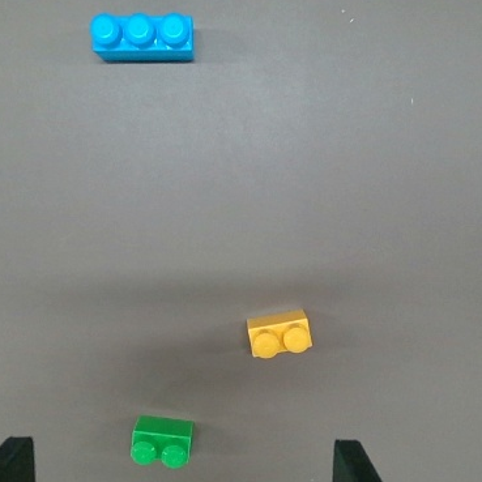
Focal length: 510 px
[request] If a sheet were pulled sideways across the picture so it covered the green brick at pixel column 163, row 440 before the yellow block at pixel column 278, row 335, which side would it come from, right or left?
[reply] left
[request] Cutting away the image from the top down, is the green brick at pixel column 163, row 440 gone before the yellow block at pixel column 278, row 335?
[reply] no
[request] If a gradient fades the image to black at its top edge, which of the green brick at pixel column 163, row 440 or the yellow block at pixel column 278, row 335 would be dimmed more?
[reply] the yellow block
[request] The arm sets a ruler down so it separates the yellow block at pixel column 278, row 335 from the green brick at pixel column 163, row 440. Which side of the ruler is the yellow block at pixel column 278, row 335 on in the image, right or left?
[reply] right
